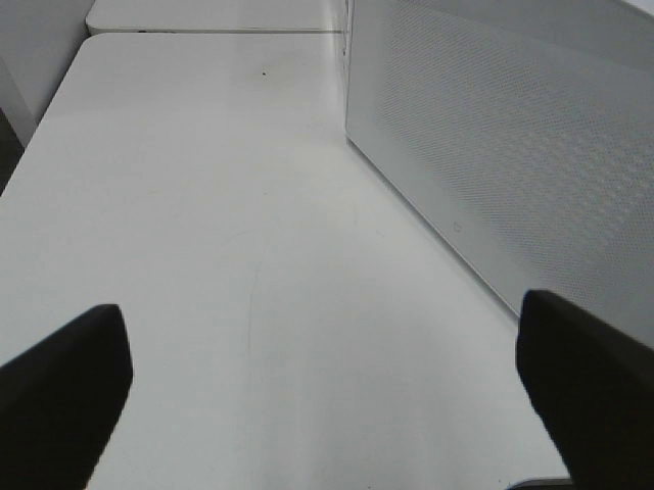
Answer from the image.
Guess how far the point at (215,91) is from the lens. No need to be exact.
Approx. 62 cm.
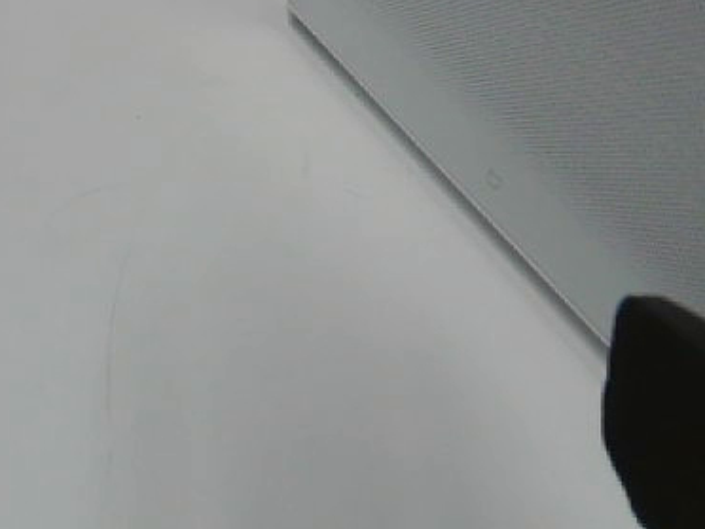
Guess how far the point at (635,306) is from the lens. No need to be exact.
Approx. 12 cm.
